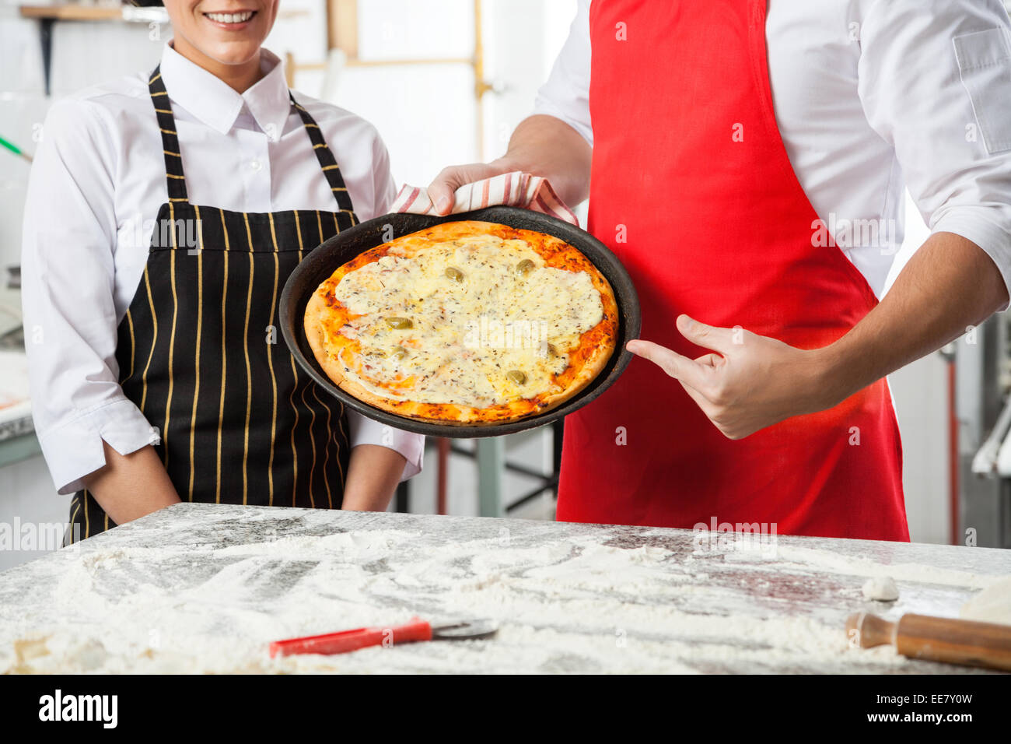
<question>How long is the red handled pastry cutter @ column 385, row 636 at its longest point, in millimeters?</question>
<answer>About 171 mm.</answer>
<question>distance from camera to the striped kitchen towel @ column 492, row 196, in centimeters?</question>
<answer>About 152.5 cm.</answer>
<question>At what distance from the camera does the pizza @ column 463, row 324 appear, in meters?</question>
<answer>About 1.496 m.</answer>
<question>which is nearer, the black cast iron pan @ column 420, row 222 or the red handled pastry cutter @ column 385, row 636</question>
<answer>The red handled pastry cutter.</answer>
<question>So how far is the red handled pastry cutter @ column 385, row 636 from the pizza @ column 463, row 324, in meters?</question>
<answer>About 0.512 m.</answer>
